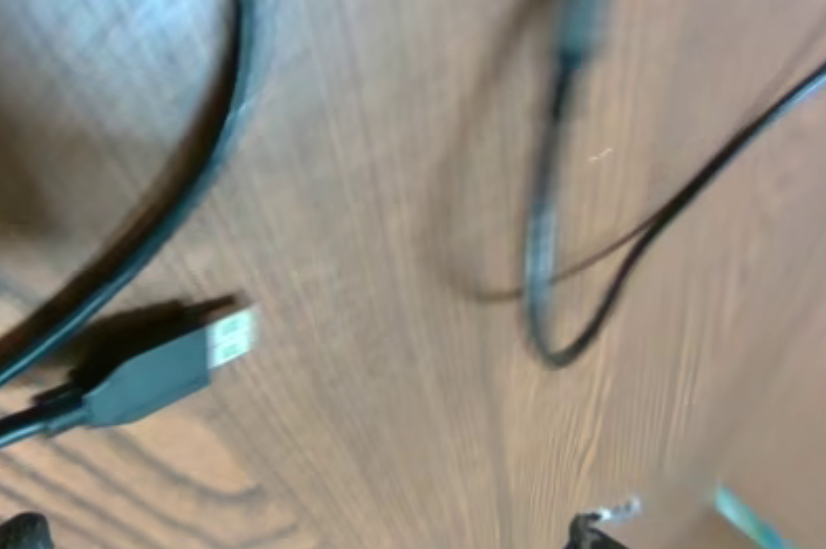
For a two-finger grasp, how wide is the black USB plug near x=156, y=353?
Close to 0.7in.

